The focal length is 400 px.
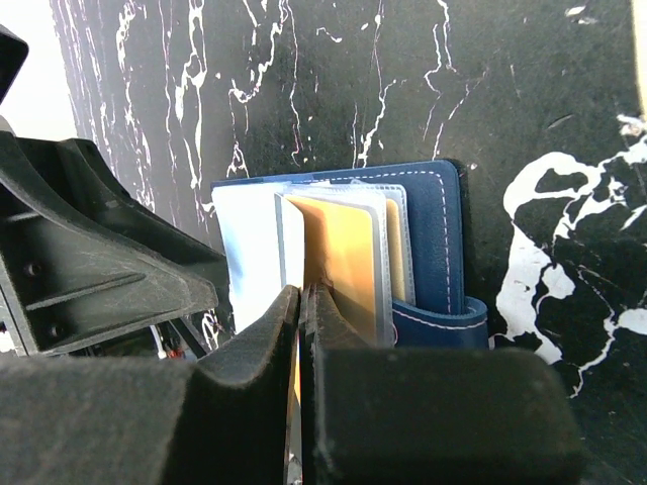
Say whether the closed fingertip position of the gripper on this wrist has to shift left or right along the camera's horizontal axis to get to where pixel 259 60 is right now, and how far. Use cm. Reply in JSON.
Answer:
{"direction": "left", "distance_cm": 1.9}

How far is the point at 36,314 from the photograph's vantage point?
6.68 inches

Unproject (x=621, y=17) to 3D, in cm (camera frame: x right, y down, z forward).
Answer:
(5.6, -4.4, 7.5)

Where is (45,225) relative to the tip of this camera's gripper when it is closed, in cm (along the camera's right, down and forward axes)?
(-11.1, -2.6, 2.0)

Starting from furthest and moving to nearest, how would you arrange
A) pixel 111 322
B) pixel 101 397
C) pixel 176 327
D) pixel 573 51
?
pixel 176 327 → pixel 111 322 → pixel 573 51 → pixel 101 397

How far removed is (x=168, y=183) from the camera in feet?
0.957

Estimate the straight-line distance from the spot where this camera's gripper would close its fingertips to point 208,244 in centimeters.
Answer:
13.3

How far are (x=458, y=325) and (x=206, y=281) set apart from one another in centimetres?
12.5

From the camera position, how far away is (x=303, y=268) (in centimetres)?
14.2

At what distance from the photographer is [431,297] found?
12.2 centimetres

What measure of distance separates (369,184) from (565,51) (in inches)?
2.52

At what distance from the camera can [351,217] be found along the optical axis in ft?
0.411

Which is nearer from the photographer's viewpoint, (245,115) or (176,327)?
(245,115)

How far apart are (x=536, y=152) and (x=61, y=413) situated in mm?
100

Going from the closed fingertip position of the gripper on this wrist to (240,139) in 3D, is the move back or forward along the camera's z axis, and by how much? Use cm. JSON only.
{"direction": "forward", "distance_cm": 4.6}

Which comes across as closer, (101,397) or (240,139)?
(101,397)

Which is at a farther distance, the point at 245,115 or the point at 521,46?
the point at 245,115

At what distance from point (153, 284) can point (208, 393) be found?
15.9cm

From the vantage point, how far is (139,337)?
37.1cm

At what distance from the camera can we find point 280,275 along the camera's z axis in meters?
0.172

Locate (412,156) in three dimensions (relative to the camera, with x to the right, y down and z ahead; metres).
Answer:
(0.027, -0.027, 0.120)

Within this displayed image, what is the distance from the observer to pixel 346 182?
14.1 cm

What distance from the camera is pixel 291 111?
15.9 centimetres

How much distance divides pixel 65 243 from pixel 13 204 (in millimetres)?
25

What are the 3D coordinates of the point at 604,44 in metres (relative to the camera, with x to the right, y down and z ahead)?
(0.056, -0.040, 0.078)

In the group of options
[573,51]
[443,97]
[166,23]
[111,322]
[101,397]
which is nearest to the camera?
[101,397]
